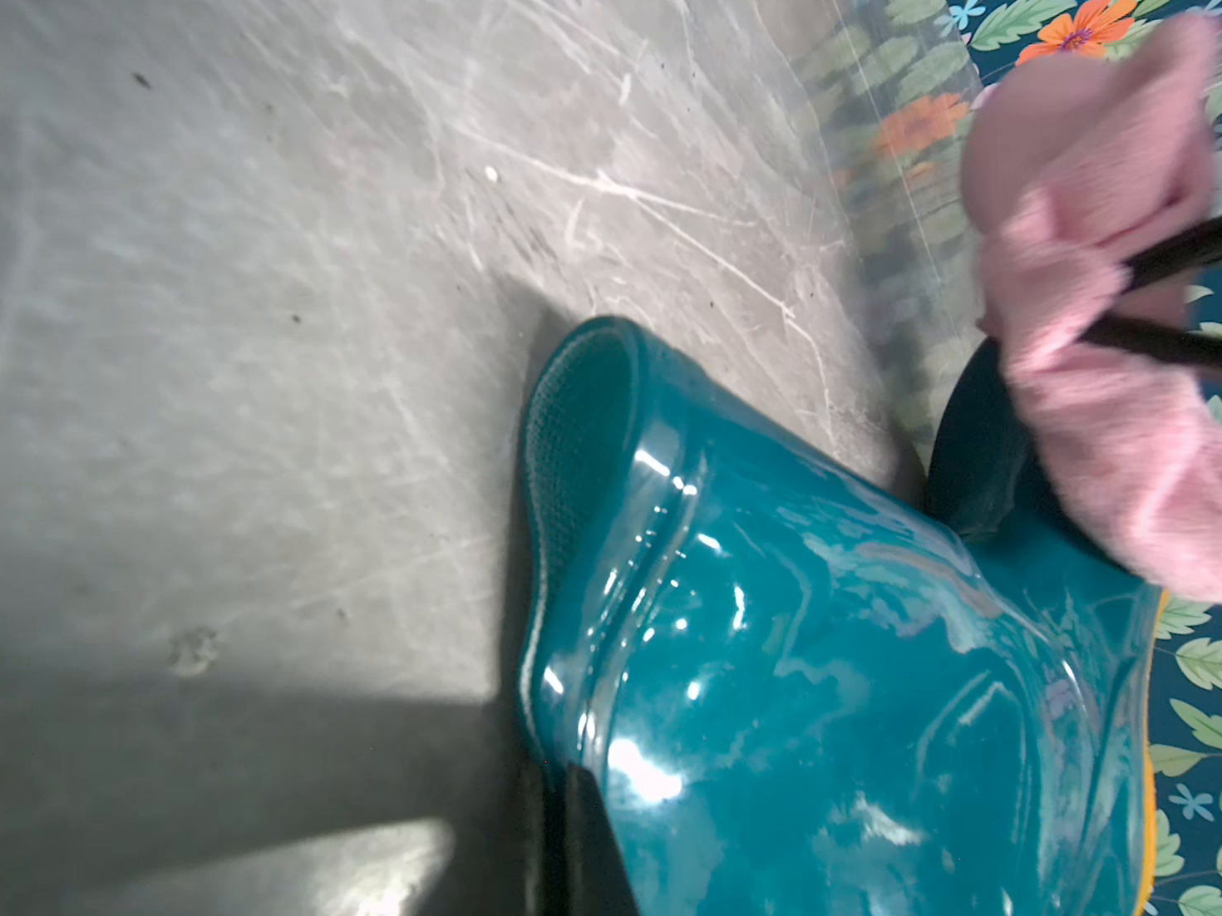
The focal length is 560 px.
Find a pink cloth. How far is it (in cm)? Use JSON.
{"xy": [1086, 164], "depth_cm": 17.4}
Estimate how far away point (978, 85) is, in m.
0.458
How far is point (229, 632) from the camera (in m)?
0.072
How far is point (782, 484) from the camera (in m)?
0.122
